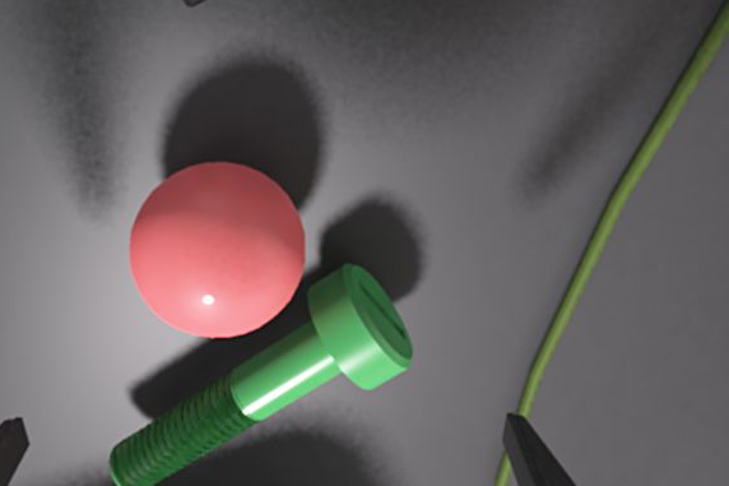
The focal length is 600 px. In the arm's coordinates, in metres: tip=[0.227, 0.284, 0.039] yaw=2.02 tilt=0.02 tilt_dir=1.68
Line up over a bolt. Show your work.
Bolt: pixel (275, 378)
Spot straight below the gripper: (273, 299)
Offset right in the picture ~ 0.001 m
Offset up in the picture ~ -0.009 m
Picture right, in the arm's axes = (cos(yaw), sin(yaw)) = (cos(2.02), sin(2.02)) = (-0.434, 0.901)
Picture up, in the arm's axes = (-sin(yaw), cos(yaw)) = (-0.901, -0.434)
Move = offset right * picture right + offset up * picture up = 0.001 * (-0.434, 0.901) + (-0.009) * (-0.901, -0.434) = (0.008, 0.005) m
Goal = tip + move = (0.227, 0.284) + (0.008, 0.005) = (0.235, 0.289) m
Length of the move = sqrt(0.008**2 + 0.005**2) = 0.009 m
Lined up before the move (within 0.02 m)? 0.009 < 0.02, so yes
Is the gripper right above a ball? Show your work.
Ball: pixel (217, 249)
Spot straight below the gripper: (273, 299)
Offset right in the picture ~ -0.009 m
Offset up in the picture ~ 0.039 m
Picture right, in the arm's axes = (cos(yaw), sin(yaw)) = (cos(2.02), sin(2.02)) = (-0.434, 0.901)
Picture up, in the arm's axes = (-sin(yaw), cos(yaw)) = (-0.901, -0.434)
Move = offset right * picture right + offset up * picture up = -0.009 * (-0.434, 0.901) + 0.039 * (-0.901, -0.434) = (-0.031, -0.025) m
Goal = tip + move = (0.227, 0.284) + (-0.031, -0.025) = (0.196, 0.259) m
Length of the move = sqrt((-0.031)**2 + (-0.025)**2) = 0.040 m
Lined up (within 0.02 m)? 0.040 >= 0.02, so no
